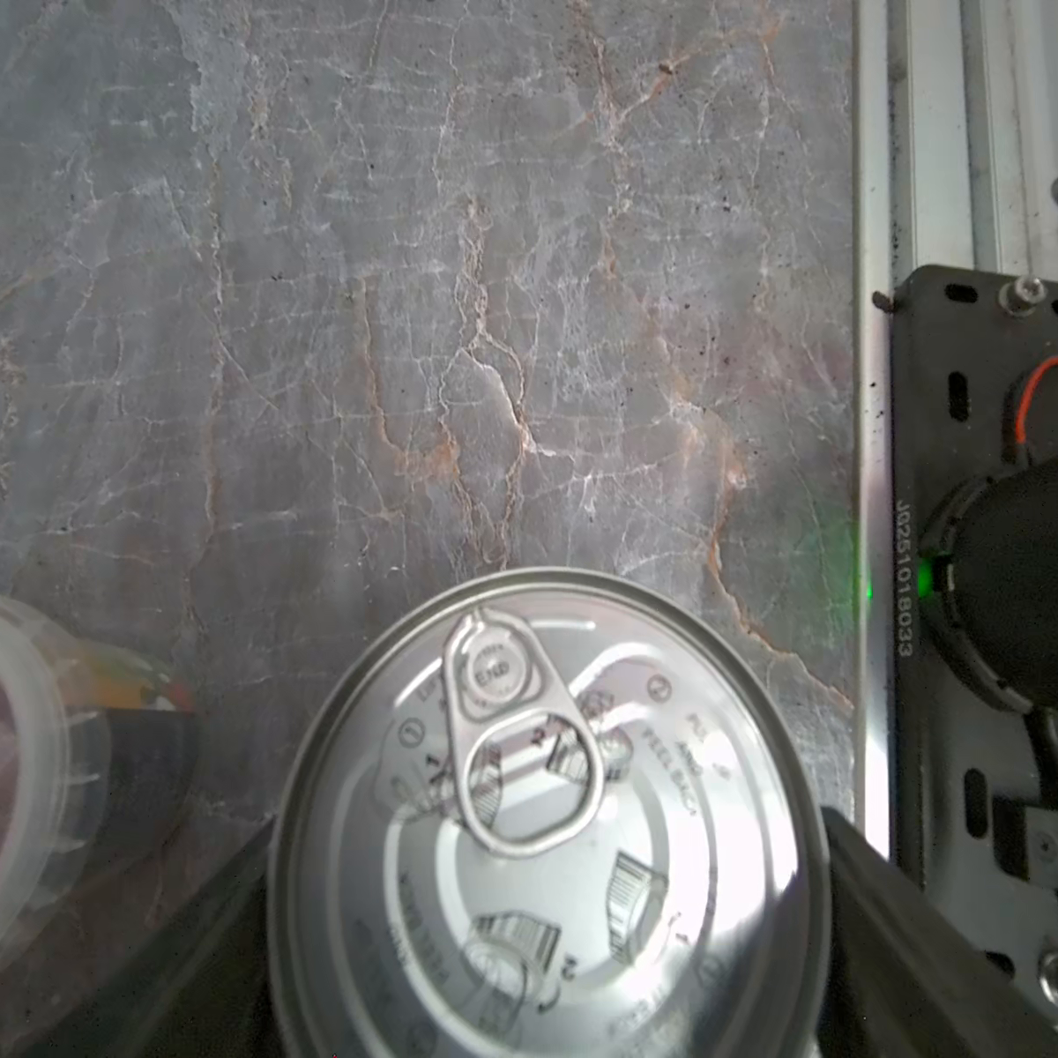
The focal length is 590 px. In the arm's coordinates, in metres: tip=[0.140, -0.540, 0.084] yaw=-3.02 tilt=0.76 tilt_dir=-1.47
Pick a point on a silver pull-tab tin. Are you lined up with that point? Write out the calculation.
Silver pull-tab tin: pixel (541, 824)
Where the gripper would land, going straight down: (542, 847)
Offset right in the picture: about -0.001 m
Offset up in the picture: about 0.007 m
Picture right, in the arm's axes = (cos(yaw), sin(yaw)) = (cos(-3.02), sin(-3.02)) = (-0.993, -0.121)
Picture up, in the arm's axes = (-sin(yaw), cos(yaw)) = (0.121, -0.993)
Move = offset right * picture right + offset up * picture up = -0.001 * (-0.993, -0.121) + 0.007 * (0.121, -0.993) = (0.002, -0.007) m
New position = tip + move = (0.140, -0.540) + (0.002, -0.007) = (0.142, -0.547) m
Length of the move = sqrt(0.002^2 + (-0.007)^2) = 0.007 m
Lined up (within 0.02 m)? 0.007 < 0.02, so yes
